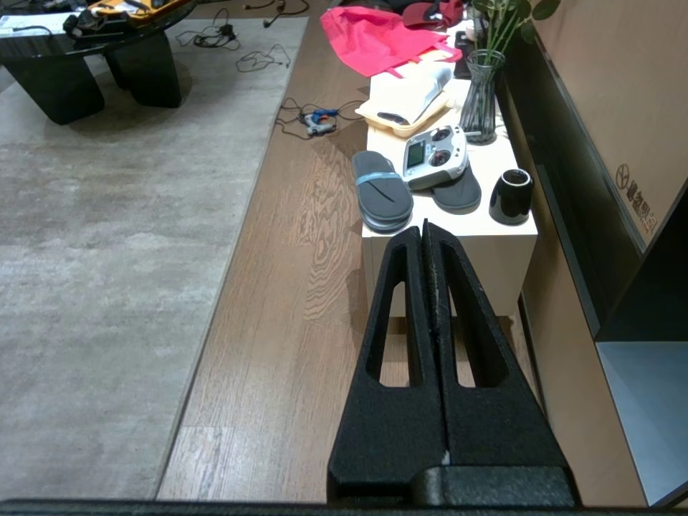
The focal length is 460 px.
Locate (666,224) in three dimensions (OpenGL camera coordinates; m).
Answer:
(0.486, 0.050, -0.651)

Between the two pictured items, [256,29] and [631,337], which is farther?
[256,29]

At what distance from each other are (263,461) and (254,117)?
1527mm

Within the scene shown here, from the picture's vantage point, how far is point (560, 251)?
38.97 inches

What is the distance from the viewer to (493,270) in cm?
106.2

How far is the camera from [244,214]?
1678 millimetres

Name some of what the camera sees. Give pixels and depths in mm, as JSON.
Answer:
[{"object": "floor", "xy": [282, 300], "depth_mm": 1403}]

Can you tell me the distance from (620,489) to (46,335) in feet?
4.846

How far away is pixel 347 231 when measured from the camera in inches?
62.32

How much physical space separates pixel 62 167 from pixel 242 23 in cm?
148.7

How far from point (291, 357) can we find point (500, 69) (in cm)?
91.8

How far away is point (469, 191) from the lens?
1029 millimetres

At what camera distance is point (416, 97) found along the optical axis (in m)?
1.259

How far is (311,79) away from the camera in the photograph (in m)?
2.325

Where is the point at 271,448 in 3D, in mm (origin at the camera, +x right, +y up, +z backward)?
(-171, -449, -1106)

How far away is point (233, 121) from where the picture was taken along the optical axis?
2106 millimetres

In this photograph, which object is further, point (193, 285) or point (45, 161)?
point (45, 161)

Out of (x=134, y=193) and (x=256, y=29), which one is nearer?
(x=134, y=193)
